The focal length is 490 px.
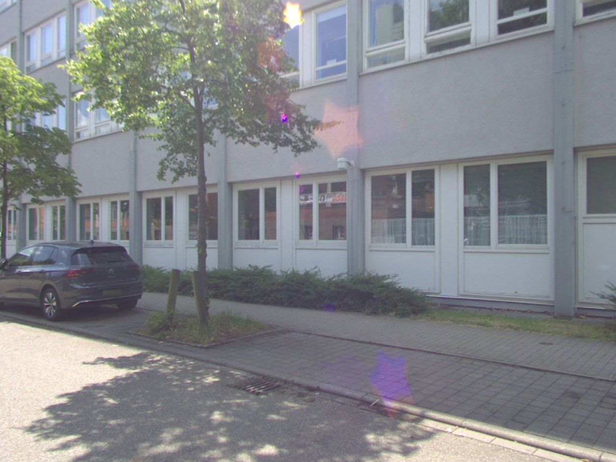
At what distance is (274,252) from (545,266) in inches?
273

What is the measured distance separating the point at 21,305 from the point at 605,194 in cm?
1147

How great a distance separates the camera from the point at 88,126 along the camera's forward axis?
64.2 feet

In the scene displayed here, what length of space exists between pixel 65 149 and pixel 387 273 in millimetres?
9394

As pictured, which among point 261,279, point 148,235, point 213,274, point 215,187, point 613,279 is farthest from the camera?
point 148,235

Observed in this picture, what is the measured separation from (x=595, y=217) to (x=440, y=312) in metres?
3.28

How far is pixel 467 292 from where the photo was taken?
408 inches

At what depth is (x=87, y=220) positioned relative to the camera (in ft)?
67.5

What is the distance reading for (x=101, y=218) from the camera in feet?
62.6

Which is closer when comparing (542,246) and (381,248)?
(542,246)

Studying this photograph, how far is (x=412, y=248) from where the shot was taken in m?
11.1

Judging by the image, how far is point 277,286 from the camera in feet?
34.8

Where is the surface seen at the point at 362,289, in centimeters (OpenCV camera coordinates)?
(103, 108, 931)

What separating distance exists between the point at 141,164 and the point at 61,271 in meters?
8.82

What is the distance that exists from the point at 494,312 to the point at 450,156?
3272mm

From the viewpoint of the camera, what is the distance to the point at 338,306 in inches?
382

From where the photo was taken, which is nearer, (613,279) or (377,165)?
(613,279)

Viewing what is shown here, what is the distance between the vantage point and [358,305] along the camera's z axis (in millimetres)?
9585

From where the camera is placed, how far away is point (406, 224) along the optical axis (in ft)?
36.7

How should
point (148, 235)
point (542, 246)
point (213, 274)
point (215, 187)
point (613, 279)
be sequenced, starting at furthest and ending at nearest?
1. point (148, 235)
2. point (215, 187)
3. point (213, 274)
4. point (542, 246)
5. point (613, 279)

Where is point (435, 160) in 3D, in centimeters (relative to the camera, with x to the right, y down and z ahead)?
(279, -149, 1067)

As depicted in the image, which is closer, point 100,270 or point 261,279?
point 100,270

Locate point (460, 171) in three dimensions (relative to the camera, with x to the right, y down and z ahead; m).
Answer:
(3.29, -1.23, 10.50)
